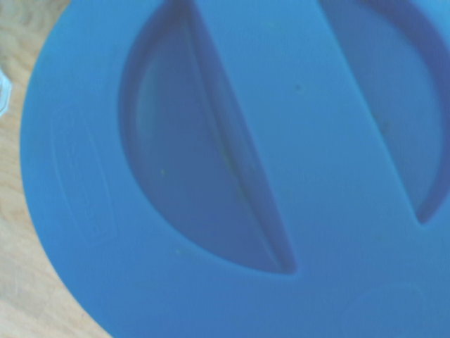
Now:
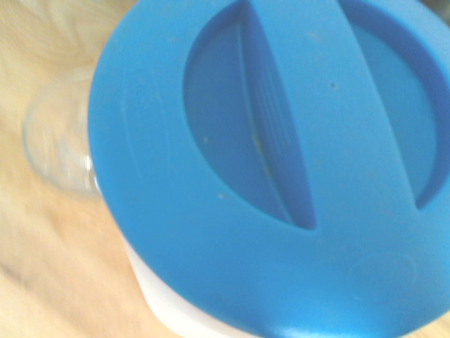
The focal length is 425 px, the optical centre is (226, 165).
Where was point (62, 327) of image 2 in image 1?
out of view
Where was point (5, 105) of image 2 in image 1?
out of view
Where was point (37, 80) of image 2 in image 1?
out of view
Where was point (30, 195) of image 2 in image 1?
out of view
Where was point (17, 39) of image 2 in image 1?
out of view
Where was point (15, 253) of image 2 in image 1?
out of view
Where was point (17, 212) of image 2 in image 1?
out of view
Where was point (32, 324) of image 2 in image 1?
out of view
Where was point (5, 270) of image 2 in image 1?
out of view
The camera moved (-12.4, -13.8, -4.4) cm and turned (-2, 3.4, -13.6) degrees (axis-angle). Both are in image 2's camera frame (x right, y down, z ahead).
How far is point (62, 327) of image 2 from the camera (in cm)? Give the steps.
Match in image 1: out of view, so can't triangulate
Depth by eye ≈ 35.8 cm
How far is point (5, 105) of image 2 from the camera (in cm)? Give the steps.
Match in image 1: out of view, so can't triangulate
Depth by eye ≈ 39.0 cm
